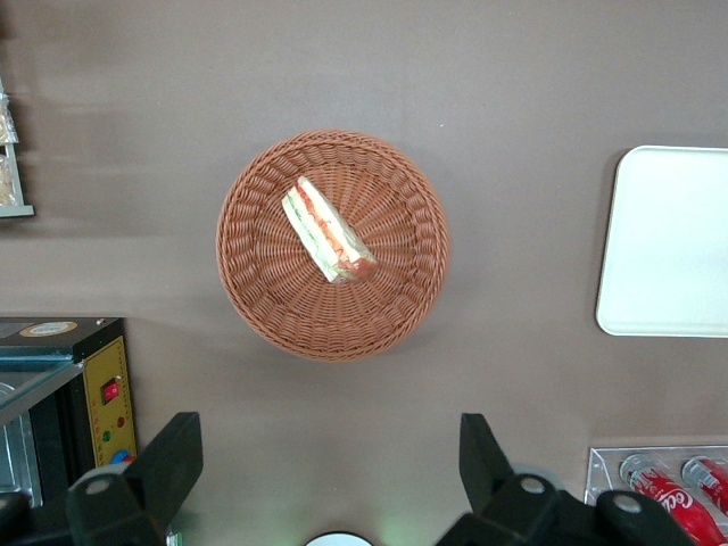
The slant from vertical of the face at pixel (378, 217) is 89°.
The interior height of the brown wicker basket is 4 centimetres.
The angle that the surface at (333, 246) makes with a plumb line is 50°.
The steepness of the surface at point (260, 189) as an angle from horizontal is 57°.
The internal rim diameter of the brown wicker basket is 27 centimetres.
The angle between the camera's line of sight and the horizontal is 79°.
